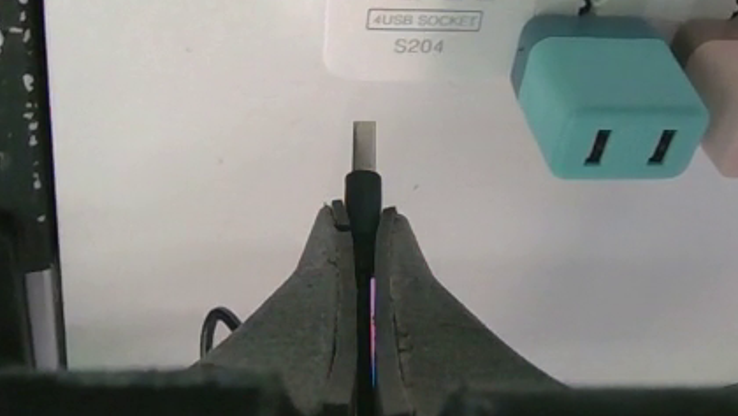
From the lens, pixel (431, 294) is about 102 mm away.
In this image, the depth of pixel (169, 151) is roughly 283 mm.
In camera coordinates, pixel (123, 343) has a depth of 366 mm.
The distance between the lens and pixel (57, 360) is 366 mm.
